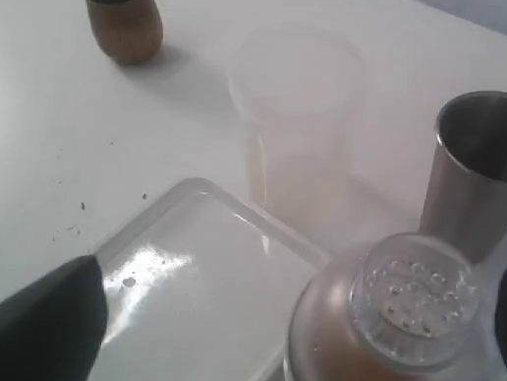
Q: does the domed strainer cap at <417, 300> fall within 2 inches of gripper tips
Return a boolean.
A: False
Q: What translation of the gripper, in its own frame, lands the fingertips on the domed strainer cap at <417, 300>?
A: Right 1.6 inches, down 1.0 inches, forward 1.7 inches
